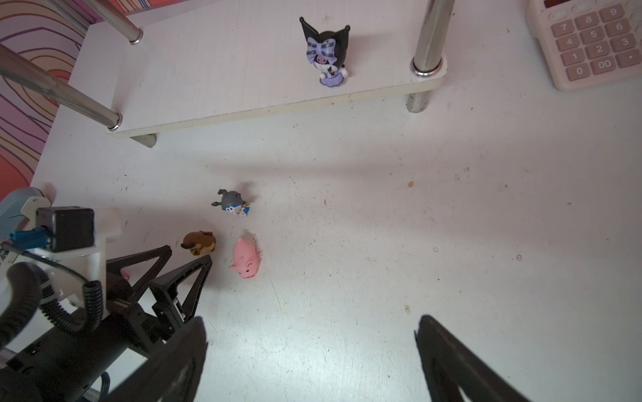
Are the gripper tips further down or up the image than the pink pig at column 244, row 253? down
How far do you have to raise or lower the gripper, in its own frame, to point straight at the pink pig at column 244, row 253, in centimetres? down 10.4 centimetres
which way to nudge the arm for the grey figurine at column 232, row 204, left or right left
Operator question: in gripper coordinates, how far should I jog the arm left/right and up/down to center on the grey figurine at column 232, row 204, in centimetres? left 10.8 centimetres and down 5.4 centimetres
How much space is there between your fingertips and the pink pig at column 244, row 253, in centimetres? approximately 22.3 centimetres
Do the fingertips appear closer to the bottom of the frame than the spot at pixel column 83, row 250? yes
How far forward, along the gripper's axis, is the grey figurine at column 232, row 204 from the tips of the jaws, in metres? approximately 0.210 metres
